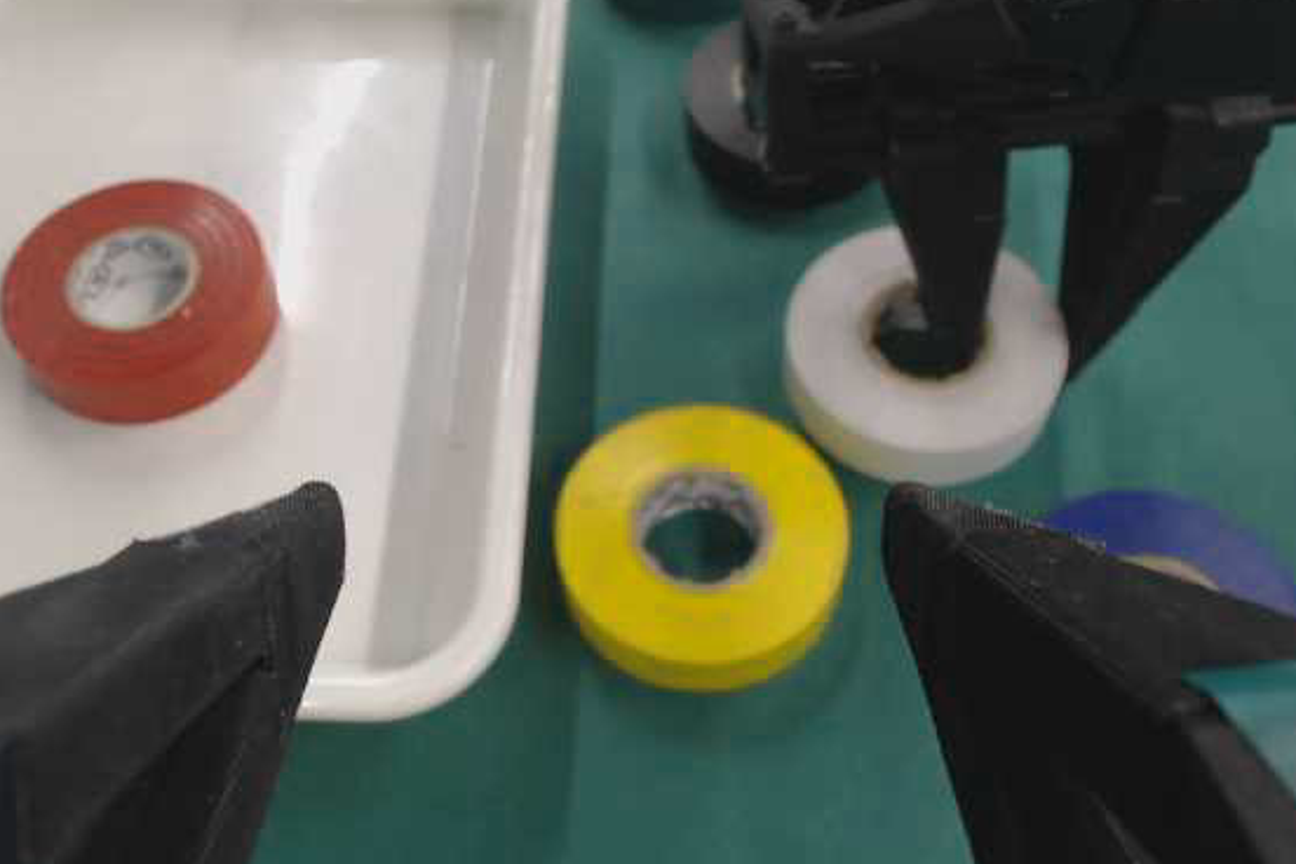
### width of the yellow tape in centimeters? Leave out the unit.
7.3

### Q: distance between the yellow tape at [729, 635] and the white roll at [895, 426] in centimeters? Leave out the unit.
7.6

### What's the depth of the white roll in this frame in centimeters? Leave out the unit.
39.6

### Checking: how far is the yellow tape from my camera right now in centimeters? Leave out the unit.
36.5

